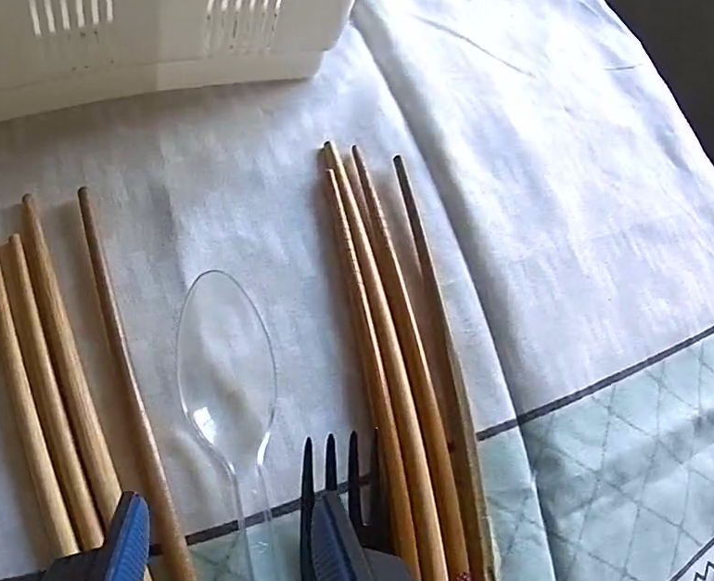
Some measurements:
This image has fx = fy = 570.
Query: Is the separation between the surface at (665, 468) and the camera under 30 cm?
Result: yep
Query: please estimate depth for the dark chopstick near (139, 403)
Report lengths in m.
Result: 0.144
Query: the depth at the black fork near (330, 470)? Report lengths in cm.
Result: 15.6
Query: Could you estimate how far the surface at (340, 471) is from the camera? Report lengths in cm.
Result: 15.7
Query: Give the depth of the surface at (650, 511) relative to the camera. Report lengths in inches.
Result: 7.4
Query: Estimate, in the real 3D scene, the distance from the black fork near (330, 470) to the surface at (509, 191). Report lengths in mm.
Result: 132
